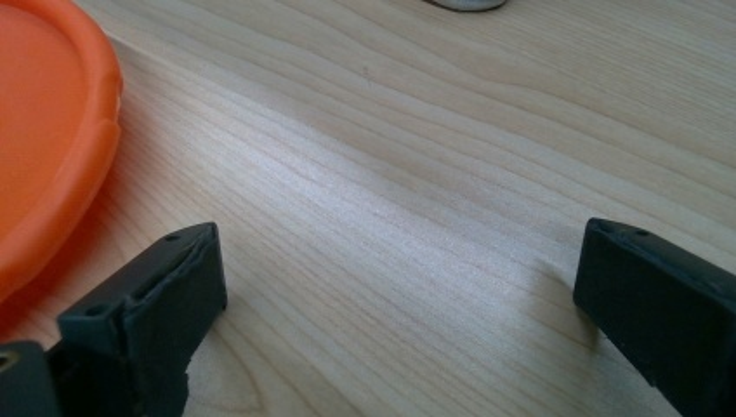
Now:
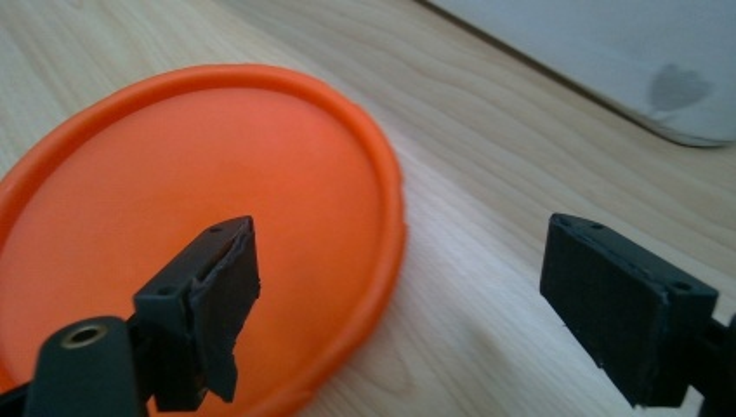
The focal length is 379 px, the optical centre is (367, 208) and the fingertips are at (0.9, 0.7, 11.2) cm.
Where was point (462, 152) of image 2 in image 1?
[229, 49]
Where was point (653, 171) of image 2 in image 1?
[431, 39]
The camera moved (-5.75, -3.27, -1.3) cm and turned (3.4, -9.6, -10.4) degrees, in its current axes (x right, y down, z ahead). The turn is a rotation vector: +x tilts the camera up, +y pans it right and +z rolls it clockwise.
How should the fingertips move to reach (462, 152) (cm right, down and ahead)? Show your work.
Match in image 1: (229, 49)
Lens distortion: small
Corrected for the turn = (229, 49) rotated by (-3.4, 9.6, 10.4) degrees = (326, 65)
Shift in x = 326 − 462 = -136 px
Pixels from centre = 326 − 367 = -41 px
Depth = (focal length × move right − pixels from centre × move ahead) ÷ shift = (379 × (-5.75) − (-41) × (-1.3)) ÷ (-136) = (-2179.25 − 53.3) ÷ (-136) = -2232.55 ÷ (-136) = 16.4 cm
Right of the camera = (x − centre x) × depth ÷ focal length = (462 − 367) × 16.4 ÷ 379 = 4.1 cm
Down from the camera = (y − centre y) × depth ÷ focal length = (152 − 208) × 16.4 ÷ 379 = -2.4 cm
From the fingertips = (right, down, depth) − fingertips = (4.1, -2.4, 16.4) − (0.9, 0.7, 11.2) = (3.2, -3.1, 5.2) cm
Between the fingers? no
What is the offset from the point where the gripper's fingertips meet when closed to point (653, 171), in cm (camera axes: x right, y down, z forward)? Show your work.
Match in image 1: (431, 39)
Lens distortion: small
Corrected for the turn = (431, 39) rotated by (-3.4, 9.6, 10.4) degrees = (525, 78)
Shift in x = 525 − 653 = -128 px
Pixels from centre = 525 − 367 = 158 px
Depth = (focal length × move right − pixels from centre × move ahead) ÷ shift = (379 × (-5.75) − 158 × (-1.3)) ÷ (-128) = (-2179.25 − (-205.4)) ÷ (-128) = -1973.85 ÷ (-128) = 15.4 cm
Right of the camera = (x − centre x) × depth ÷ focal length = (653 − 367) × 15.4 ÷ 379 = 11.6 cm
Down from the camera = (y − centre y) × depth ÷ focal length = (171 − 208) × 15.4 ÷ 379 = -1.5 cm
From the fingertips = (right, down, depth) − fingertips = (11.6, -1.5, 15.4) − (0.9, 0.7, 11.2) = (10.7, -2.2, 4.2) cm
Between the fingers? no
